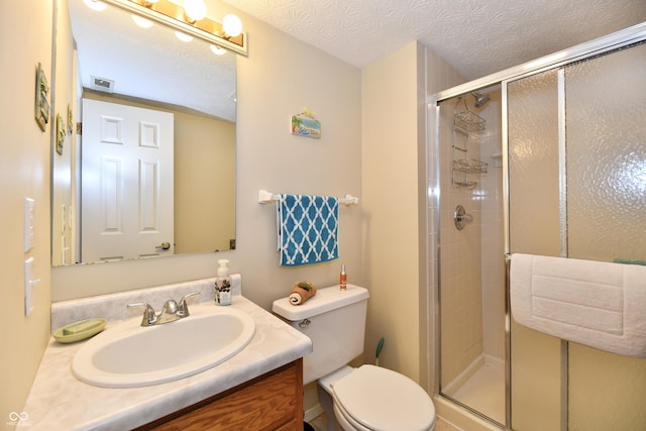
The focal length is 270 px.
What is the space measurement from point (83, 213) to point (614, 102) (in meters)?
2.14

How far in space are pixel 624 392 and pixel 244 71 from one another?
2254 millimetres

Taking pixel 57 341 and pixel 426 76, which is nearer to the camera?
pixel 57 341

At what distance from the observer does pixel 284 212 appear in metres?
1.32

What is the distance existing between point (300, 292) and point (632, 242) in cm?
141

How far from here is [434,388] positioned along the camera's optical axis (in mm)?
1615

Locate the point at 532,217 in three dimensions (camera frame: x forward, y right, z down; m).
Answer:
(1.37, 1.08, 0.01)

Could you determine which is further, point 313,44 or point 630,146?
point 313,44

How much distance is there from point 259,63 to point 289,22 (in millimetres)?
258

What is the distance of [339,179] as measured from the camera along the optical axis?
1666 mm

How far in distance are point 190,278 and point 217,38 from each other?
106cm

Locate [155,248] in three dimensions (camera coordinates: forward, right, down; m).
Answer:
(1.06, -0.66, 0.13)

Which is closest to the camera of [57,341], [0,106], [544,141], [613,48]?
[0,106]

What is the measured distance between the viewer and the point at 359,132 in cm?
179

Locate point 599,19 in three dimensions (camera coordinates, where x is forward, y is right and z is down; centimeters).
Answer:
(134, 138, -98)

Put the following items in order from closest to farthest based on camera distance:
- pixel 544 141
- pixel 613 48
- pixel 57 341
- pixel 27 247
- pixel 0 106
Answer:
pixel 0 106 → pixel 27 247 → pixel 57 341 → pixel 613 48 → pixel 544 141

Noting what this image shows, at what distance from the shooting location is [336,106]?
65.1 inches

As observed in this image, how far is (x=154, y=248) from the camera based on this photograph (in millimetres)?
1057

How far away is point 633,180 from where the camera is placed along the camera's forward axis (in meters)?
1.09

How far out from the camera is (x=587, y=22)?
1363 millimetres

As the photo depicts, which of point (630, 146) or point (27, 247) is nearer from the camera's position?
point (27, 247)

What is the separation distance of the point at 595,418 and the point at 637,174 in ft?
3.63

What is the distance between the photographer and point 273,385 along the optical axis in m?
0.75
